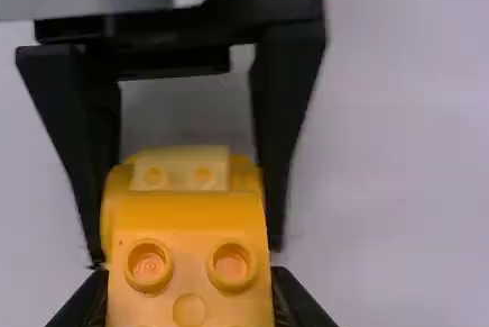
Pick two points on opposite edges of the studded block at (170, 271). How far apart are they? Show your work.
Physical size ≈ 3.2 cm
Opposite edges: (109, 271), (270, 271)
Size in pixels = 270 − 109 = 161 px
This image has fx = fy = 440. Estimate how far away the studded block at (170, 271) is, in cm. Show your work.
Distance from the camera = focal length × physical size ÷ size in pixels = 440 × 3.2 ÷ 161 = 8.7 cm
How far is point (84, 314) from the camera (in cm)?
7.2
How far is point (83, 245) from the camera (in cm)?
17.7
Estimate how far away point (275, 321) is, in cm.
8.3
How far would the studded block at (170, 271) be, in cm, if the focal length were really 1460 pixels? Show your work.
Distance from the camera = focal length × physical size ÷ size in pixels = 1460 × 3.2 ÷ 161 = 29.0 cm
